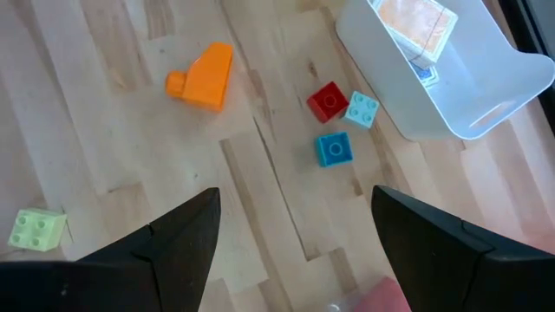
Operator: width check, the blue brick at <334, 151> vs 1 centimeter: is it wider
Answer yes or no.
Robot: Yes
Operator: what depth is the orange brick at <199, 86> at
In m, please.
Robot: About 0.275 meters
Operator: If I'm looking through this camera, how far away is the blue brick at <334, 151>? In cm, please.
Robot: About 30.1 centimeters
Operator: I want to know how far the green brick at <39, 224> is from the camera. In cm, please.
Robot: About 25.1 centimeters
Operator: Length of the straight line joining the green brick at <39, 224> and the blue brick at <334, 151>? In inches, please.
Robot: About 11.3 inches
